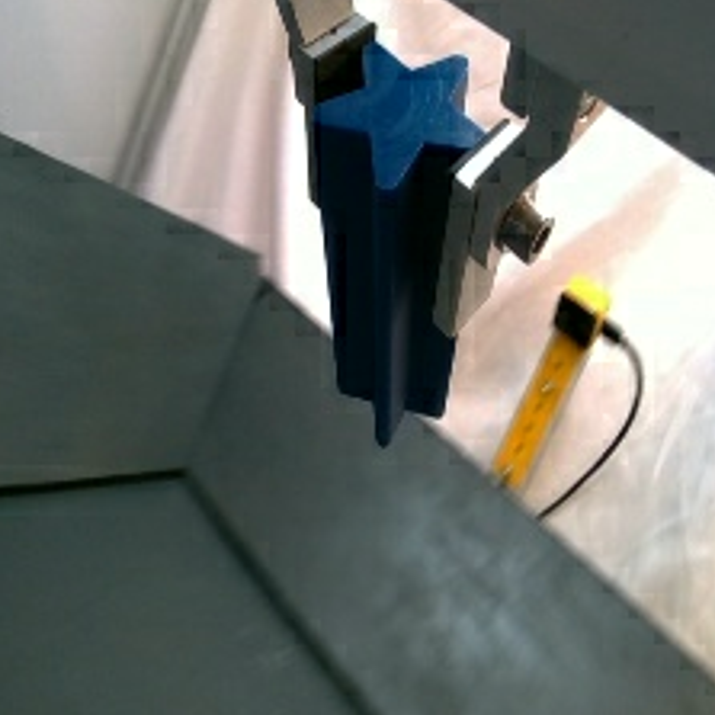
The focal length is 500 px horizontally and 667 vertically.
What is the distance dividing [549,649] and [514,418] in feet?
0.625

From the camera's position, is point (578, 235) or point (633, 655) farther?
point (578, 235)

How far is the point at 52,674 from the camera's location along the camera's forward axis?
0.939 ft

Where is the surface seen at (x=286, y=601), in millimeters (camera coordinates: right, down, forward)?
(-61, 158, 437)

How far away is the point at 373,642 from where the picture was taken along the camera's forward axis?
41.6 centimetres

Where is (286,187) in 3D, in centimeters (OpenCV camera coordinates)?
(-11.2, -20.2, 79.1)

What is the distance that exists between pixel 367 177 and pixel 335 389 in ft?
1.429

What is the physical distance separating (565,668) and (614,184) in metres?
0.423

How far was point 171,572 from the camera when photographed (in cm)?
39.9

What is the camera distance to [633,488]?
0.497m

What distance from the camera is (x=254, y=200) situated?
2.695ft

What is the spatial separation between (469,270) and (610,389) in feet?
1.652

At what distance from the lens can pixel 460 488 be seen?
0.490 m

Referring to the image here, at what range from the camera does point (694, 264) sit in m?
0.515

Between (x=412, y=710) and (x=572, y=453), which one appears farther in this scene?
(x=572, y=453)

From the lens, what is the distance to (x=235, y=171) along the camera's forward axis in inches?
33.38

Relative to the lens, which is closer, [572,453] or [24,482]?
[24,482]

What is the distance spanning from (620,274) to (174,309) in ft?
1.610

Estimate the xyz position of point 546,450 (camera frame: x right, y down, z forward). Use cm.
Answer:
(21.9, 8.1, 58.0)

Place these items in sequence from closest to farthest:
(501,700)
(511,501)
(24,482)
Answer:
1. (24,482)
2. (501,700)
3. (511,501)

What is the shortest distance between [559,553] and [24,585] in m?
0.419

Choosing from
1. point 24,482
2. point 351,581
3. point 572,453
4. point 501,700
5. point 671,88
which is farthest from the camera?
point 572,453

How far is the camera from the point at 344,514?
47.6 cm
